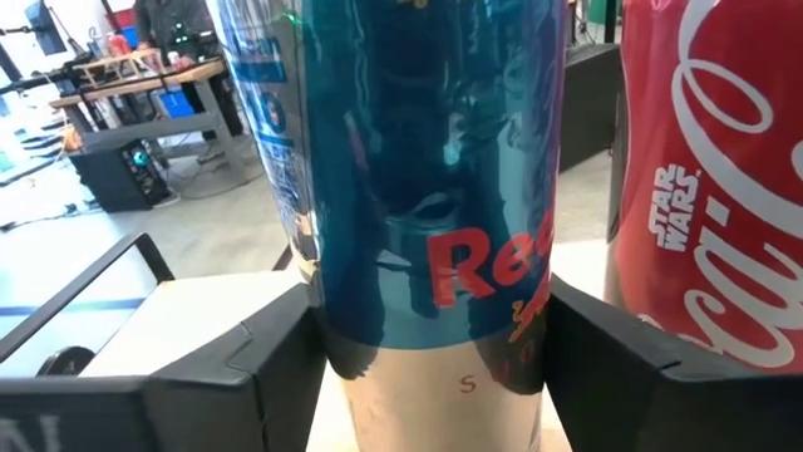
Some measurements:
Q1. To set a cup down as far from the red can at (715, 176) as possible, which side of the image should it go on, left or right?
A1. Left.

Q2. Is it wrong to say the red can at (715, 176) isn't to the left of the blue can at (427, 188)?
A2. No.

